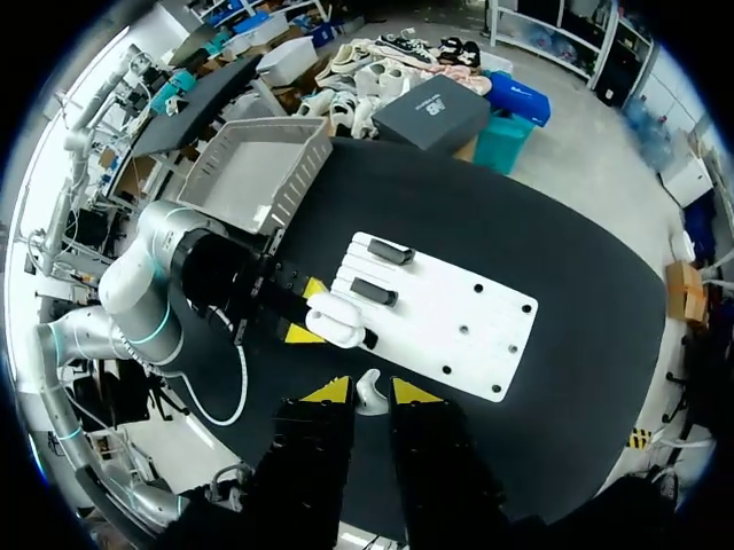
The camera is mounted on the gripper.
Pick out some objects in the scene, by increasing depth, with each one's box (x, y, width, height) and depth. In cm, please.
- white curved plastic part: [306, 292, 60, 56]; 19.1 cm
- white board with holes: [331, 233, 207, 169]; 31.6 cm
- black handle: [367, 239, 48, 27]; 33.0 cm
- grey plastic crate: [178, 117, 155, 118]; 46.2 cm
- dark grey shoe box: [373, 76, 117, 79]; 53.1 cm
- white shoe: [329, 92, 29, 37]; 64.7 cm
- white shoe: [351, 96, 31, 43]; 65.7 cm
- white shoe: [294, 88, 42, 29]; 68.7 cm
- white shoe: [315, 73, 42, 21]; 72.6 cm
- blue box: [474, 111, 60, 64]; 91.0 cm

